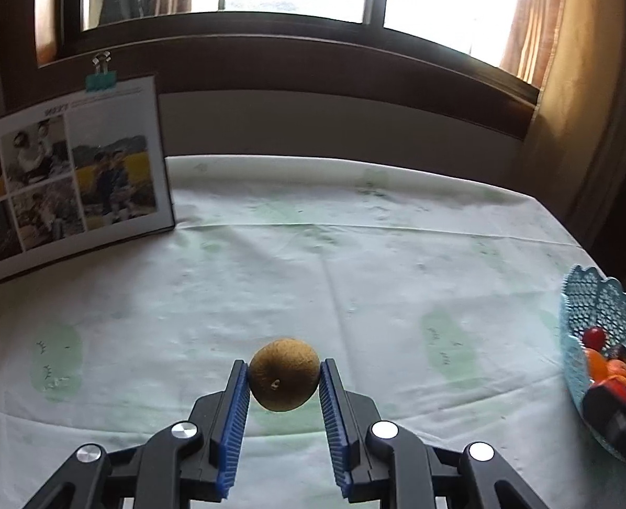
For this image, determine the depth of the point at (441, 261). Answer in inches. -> 11 in
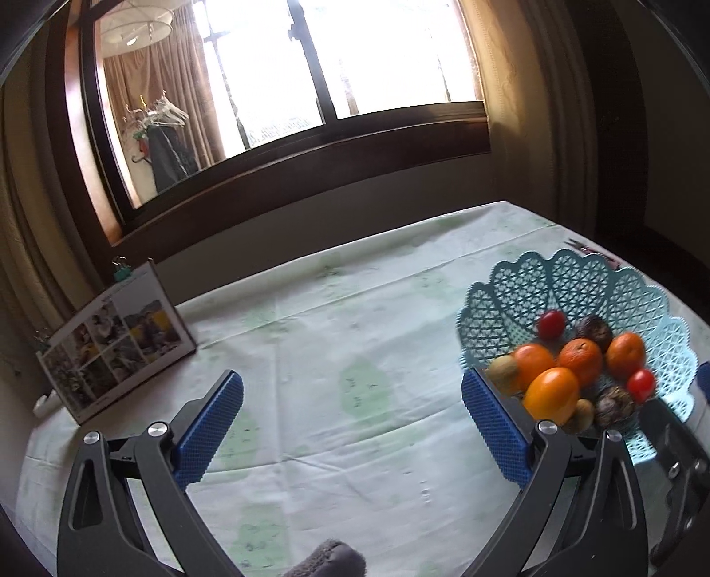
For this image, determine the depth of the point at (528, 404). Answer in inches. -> 5 in
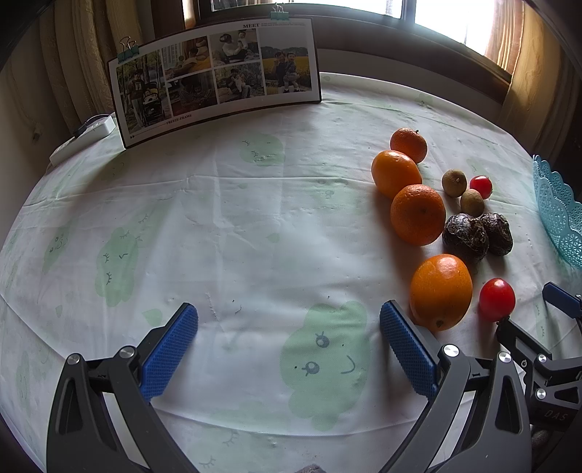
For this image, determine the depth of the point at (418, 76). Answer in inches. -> 19 in
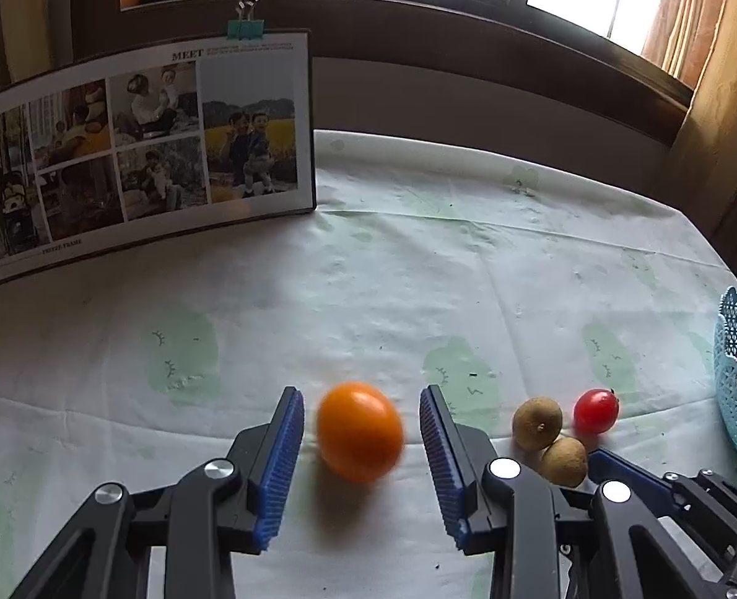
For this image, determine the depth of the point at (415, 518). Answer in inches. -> 6 in
